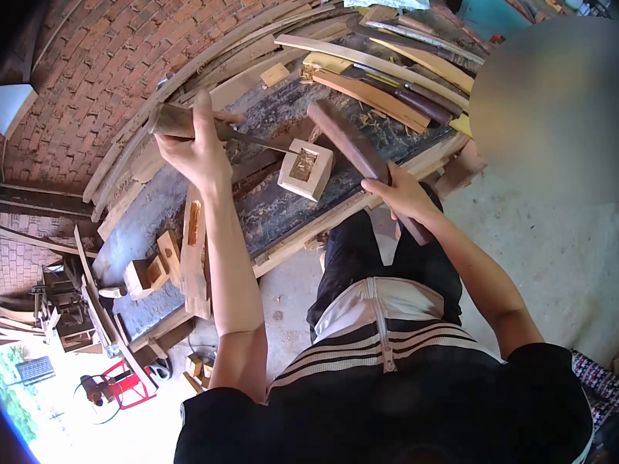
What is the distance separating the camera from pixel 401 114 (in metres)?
0.438

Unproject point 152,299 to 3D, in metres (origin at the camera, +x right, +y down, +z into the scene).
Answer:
(-0.503, 0.210, 0.616)

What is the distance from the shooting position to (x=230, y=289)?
0.945 ft

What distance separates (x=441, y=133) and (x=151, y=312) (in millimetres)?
952

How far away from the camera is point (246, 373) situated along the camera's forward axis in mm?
241

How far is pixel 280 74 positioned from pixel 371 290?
557 mm

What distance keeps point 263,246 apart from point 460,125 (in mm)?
523

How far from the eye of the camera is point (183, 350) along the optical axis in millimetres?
1355

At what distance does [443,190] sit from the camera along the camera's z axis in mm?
988

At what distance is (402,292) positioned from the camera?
0.383 metres

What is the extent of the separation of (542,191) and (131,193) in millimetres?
2253

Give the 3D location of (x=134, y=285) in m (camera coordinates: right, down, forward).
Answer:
(-0.529, 0.157, 0.558)

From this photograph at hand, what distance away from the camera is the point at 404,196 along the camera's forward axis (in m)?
0.344

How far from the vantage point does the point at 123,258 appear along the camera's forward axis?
25.54 inches

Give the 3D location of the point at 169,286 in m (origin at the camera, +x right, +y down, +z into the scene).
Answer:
(-0.406, 0.155, 0.590)

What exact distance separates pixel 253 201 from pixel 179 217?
0.270 m

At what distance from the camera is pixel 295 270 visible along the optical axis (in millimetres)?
1188
